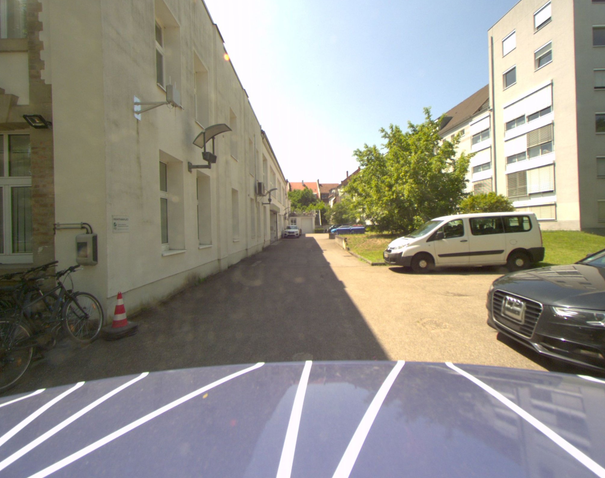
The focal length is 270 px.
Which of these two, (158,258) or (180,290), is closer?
(158,258)

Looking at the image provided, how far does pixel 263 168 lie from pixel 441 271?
58.1 feet

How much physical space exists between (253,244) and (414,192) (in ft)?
32.2

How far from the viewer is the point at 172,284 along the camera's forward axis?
6494 millimetres

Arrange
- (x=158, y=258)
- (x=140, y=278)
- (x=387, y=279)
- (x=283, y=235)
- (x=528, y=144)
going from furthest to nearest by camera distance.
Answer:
(x=283, y=235)
(x=528, y=144)
(x=387, y=279)
(x=158, y=258)
(x=140, y=278)

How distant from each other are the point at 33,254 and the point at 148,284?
1.75 meters

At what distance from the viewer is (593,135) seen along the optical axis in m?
18.2

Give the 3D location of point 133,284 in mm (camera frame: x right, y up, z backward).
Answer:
(-3048, -802, -5065)

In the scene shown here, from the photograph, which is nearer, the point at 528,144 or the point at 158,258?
the point at 158,258

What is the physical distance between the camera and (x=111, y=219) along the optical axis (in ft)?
14.6

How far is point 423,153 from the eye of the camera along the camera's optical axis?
60.9 ft

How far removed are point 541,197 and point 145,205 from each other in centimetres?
2750

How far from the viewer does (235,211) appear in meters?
12.7

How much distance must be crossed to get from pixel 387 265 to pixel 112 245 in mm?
7825

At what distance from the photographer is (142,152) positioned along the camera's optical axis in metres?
5.26

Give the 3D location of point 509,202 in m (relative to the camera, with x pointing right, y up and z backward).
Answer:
(18.86, 3.37, -24.24)

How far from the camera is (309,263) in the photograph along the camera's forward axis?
12.6 metres

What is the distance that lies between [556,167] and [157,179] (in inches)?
1047

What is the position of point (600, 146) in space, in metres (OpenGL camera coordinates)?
(20.80, 6.43, -18.24)

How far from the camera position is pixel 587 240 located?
1528cm

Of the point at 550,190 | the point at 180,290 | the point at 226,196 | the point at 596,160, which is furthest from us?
the point at 550,190

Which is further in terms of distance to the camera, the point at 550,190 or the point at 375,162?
the point at 550,190

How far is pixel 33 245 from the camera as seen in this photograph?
4.36 m
